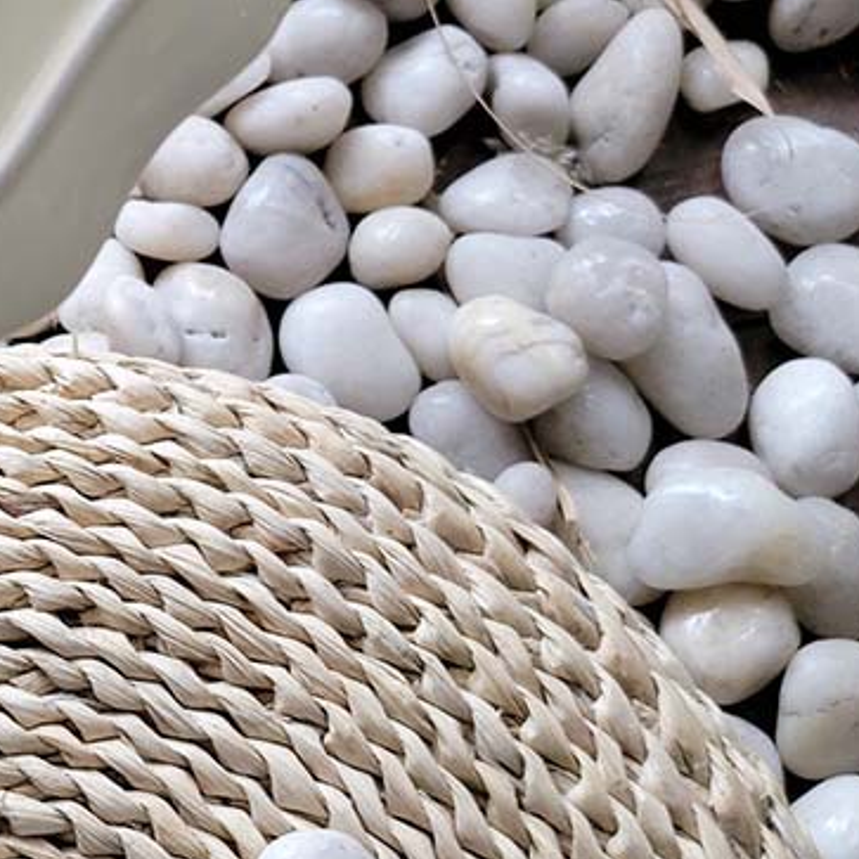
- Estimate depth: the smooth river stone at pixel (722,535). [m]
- Approx. 0.745 meters
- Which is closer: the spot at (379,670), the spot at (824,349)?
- The spot at (379,670)
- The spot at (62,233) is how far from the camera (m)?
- Approx. 0.559 meters
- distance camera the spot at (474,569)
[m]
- Approx. 0.703 meters
